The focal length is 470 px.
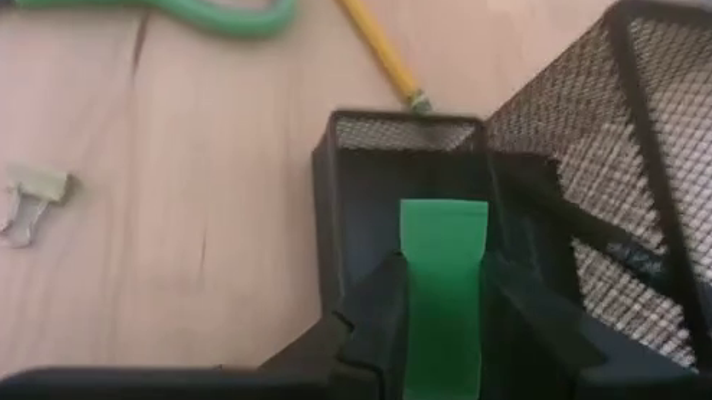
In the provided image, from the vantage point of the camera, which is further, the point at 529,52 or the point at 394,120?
the point at 529,52

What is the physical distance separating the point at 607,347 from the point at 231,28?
0.161 metres

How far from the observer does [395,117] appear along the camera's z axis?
0.148 metres

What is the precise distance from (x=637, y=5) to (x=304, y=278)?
0.402 ft

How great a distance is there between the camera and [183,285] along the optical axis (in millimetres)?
150

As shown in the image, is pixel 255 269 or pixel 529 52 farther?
pixel 529 52

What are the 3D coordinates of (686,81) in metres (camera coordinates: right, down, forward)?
(0.097, -0.035, 0.129)

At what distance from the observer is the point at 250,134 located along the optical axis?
17.0 cm

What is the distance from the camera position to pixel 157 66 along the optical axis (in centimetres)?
16.8

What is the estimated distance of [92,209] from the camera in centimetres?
15.0

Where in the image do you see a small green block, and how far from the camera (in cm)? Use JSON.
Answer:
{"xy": [441, 300], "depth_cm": 9.9}

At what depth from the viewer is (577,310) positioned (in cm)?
7.6

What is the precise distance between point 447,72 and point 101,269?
0.491ft

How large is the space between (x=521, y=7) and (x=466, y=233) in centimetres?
17.3

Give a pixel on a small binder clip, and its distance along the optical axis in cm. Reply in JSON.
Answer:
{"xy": [33, 200], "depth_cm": 14.6}

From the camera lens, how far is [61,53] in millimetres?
161

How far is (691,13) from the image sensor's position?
10.4 cm

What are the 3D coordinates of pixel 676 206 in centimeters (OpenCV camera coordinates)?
(6.3, 0.1, 8.6)

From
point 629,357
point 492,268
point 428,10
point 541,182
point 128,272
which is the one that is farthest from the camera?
point 428,10
